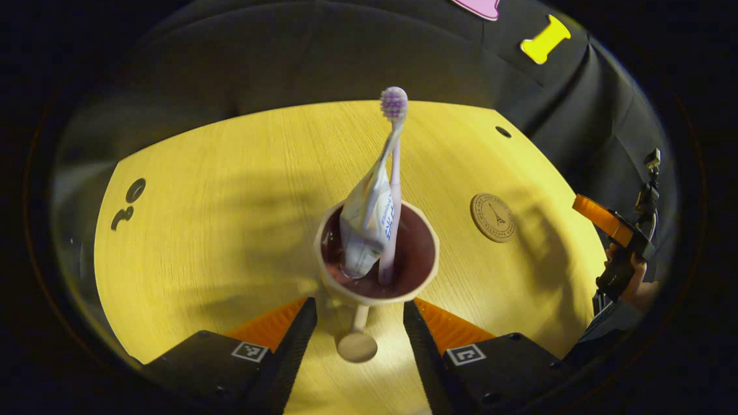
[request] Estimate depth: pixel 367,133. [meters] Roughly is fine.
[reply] 0.33 meters
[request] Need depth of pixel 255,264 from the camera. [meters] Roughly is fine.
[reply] 0.19 meters
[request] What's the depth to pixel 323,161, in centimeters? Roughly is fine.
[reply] 28 centimeters
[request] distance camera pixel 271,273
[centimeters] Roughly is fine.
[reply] 19 centimeters
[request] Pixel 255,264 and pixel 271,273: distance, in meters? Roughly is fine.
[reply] 0.02 meters
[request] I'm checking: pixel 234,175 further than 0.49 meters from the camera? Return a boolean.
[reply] false
